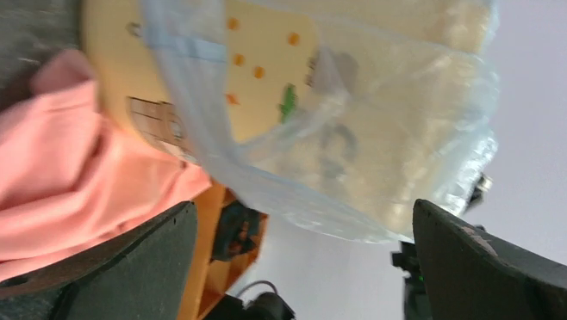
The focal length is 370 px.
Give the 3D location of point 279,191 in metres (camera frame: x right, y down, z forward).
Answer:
(-0.002, 0.018, 0.212)

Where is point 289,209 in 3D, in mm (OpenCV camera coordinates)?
(4, 29, 218)

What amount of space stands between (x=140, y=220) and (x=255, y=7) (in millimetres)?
222

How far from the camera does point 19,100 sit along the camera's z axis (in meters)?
0.235

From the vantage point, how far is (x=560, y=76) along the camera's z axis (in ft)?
2.456

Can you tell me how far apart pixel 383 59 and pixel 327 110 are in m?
0.042

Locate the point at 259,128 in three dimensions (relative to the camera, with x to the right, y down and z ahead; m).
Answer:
(-0.015, -0.020, 0.238)

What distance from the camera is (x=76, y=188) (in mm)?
255

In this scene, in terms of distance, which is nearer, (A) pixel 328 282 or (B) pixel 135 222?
(B) pixel 135 222

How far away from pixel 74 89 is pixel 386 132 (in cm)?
18.4

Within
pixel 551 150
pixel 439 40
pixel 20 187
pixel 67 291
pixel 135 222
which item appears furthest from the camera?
pixel 551 150

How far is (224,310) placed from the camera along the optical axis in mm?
604

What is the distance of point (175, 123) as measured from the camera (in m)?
0.256

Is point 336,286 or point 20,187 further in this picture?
point 336,286

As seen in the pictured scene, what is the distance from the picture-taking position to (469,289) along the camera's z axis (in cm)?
9.1

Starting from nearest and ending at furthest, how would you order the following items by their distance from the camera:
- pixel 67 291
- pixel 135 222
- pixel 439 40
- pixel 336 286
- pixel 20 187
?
pixel 67 291
pixel 439 40
pixel 20 187
pixel 135 222
pixel 336 286

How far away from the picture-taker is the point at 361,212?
0.216 m

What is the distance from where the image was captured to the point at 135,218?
33.4 centimetres

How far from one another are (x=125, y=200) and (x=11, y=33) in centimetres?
14.3

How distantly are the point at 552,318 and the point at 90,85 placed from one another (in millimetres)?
249

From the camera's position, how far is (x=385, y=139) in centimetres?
20.6

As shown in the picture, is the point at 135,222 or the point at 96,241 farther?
the point at 135,222

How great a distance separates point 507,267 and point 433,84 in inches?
5.27
